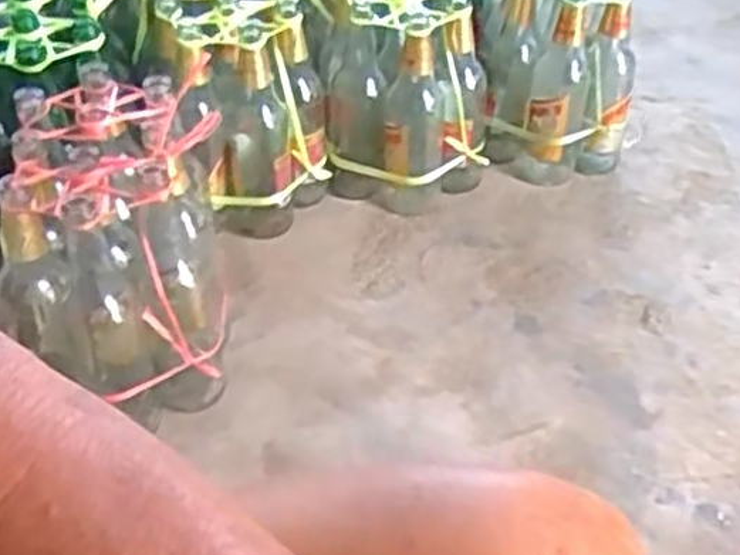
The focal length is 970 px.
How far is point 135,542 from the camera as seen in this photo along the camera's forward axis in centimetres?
24.2

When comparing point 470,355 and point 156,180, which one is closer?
point 156,180

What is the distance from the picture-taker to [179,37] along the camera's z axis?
1.023 m

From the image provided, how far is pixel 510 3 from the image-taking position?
1190 mm

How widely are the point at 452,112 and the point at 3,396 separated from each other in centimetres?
92.5

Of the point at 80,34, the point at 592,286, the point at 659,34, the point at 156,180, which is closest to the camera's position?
the point at 156,180

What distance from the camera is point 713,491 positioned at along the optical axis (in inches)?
36.63

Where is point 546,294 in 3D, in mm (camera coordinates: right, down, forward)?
(203, 19, 1118)

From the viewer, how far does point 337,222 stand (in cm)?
119.5

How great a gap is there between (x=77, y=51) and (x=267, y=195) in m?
0.255

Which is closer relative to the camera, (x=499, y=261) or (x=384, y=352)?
(x=384, y=352)

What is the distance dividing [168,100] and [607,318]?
0.534 meters

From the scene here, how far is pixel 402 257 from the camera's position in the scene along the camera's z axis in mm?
1135

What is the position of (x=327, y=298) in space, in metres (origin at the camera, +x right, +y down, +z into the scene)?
(-0.048, 0.024, 1.093)

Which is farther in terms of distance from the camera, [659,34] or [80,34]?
[659,34]

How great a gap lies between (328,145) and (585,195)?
13.41 inches

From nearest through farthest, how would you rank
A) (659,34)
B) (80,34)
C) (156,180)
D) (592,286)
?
(156,180), (80,34), (592,286), (659,34)

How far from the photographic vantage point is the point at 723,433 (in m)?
0.985

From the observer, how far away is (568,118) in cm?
120.3

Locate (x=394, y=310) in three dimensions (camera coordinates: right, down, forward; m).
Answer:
(0.027, 0.036, 1.085)

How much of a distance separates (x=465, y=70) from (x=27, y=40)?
0.480 meters

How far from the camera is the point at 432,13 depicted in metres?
1.053

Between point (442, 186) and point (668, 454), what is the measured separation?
44.1 cm
